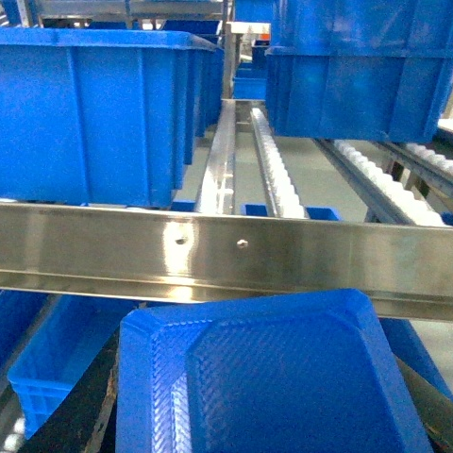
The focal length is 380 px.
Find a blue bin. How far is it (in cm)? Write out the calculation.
Pixel: (281, 373)
Endpoints: (120, 371), (398, 371)
Apparent size = 398 - 120 = 278 px
Physical size ≈ 4.7 cm
Depth = focal length × physical size / apparent size = 380 × 4.7 / 278 = 6.4 cm
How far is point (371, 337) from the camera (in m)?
0.06
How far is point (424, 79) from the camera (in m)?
0.70
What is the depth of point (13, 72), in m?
0.35
